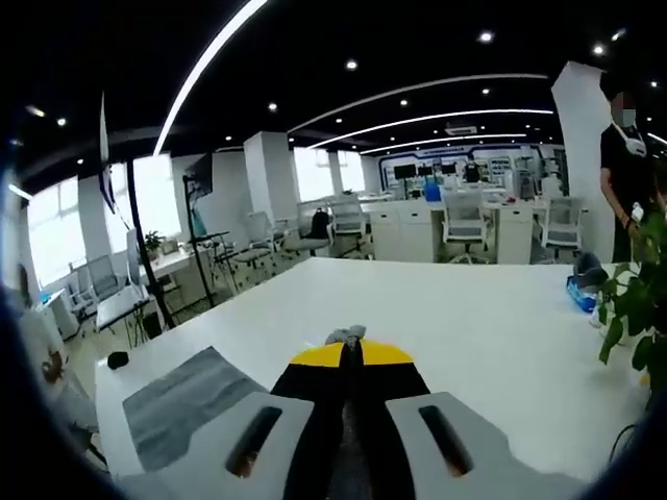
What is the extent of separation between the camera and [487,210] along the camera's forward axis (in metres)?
2.092

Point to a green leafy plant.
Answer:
(632, 313)

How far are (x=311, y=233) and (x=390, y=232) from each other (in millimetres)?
1022

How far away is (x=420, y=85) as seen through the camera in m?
2.903

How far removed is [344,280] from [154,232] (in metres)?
3.120

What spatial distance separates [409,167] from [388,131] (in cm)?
119.9

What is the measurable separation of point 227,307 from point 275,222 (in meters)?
3.424

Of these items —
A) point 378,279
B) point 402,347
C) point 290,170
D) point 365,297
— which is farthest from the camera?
point 290,170

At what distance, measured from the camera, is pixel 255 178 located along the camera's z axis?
435.1 centimetres

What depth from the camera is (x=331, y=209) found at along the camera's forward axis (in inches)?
119.94

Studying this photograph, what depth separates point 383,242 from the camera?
280.5cm

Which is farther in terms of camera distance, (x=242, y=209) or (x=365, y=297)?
(x=242, y=209)

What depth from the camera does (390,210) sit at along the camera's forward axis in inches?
104.30

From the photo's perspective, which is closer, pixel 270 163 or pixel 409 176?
pixel 270 163

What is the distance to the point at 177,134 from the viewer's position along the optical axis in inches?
121.21

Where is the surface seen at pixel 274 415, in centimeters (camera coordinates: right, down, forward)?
(-2.1, 5.2, 4.9)

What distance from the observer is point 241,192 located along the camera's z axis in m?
4.877

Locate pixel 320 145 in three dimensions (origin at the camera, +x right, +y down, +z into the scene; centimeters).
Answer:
(-67.8, -275.2, 579.1)
